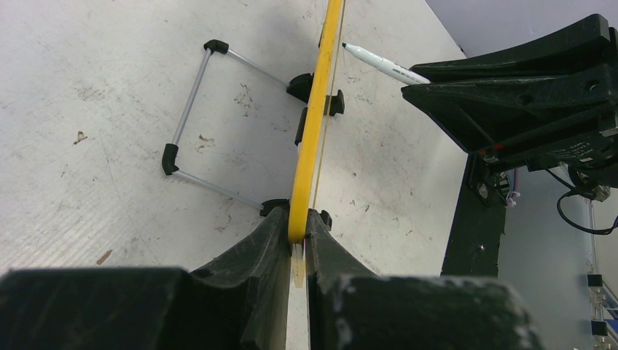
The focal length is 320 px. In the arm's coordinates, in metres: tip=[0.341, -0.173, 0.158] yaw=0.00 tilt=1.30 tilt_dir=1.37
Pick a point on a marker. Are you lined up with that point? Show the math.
Marker: pixel (376, 61)
Where the gripper would land if lowered straight down: (201, 248)
Gap right in the image ≈ 0.069 m
Gap up in the image ≈ 0.126 m
Image right, in the arm's axes = (cos(yaw), sin(yaw)) = (cos(0.00), sin(0.00)) = (1.000, 0.000)
Image up, in the arm's axes = (-sin(yaw), cos(yaw)) = (0.000, 1.000)
Move = gap right * image right + gap up * image up = 0.069 * (1.000, 0.000) + 0.126 * (0.000, 1.000) = (0.069, 0.126) m
Target = tip + move = (0.341, -0.173) + (0.069, 0.126) = (0.410, -0.047) m
Length of the move = sqrt(0.069^2 + 0.126^2) = 0.144 m
Lined up (within 0.02 m)? 0.144 >= 0.02, so no
